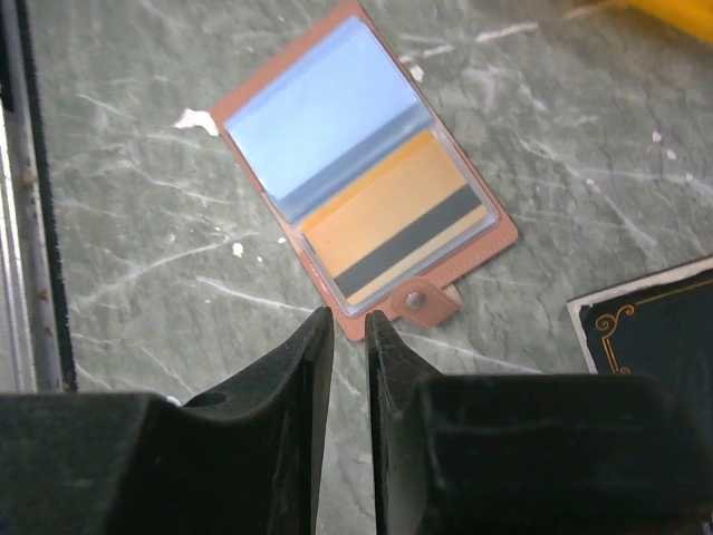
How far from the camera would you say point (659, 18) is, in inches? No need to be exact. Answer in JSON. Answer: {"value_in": 7}
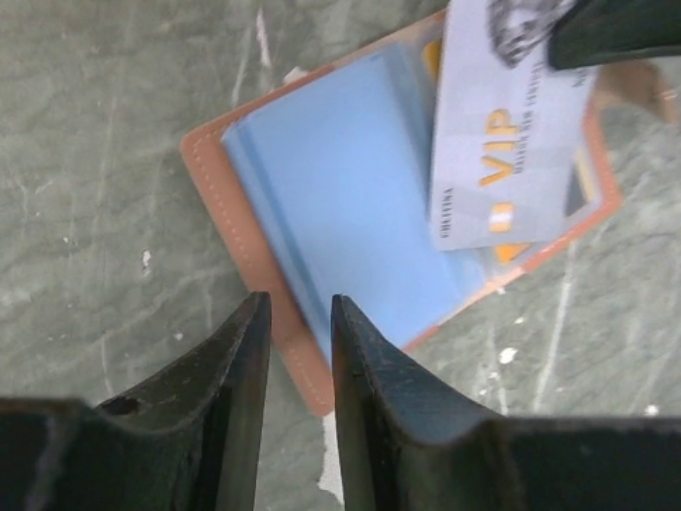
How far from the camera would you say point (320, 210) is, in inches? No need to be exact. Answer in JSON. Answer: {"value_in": 7}
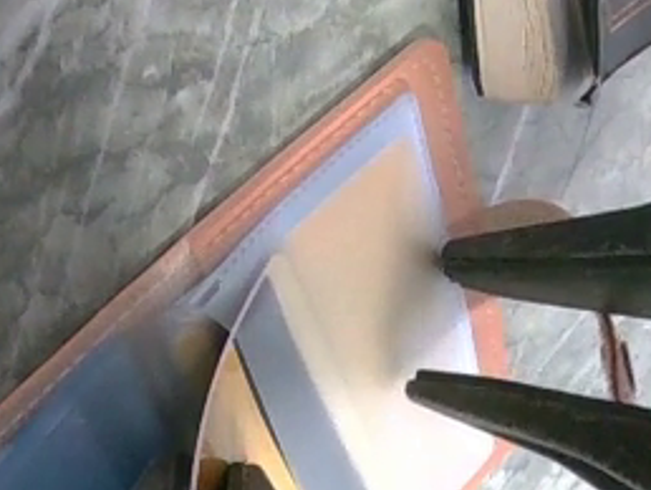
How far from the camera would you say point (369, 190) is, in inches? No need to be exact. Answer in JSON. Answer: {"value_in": 7}
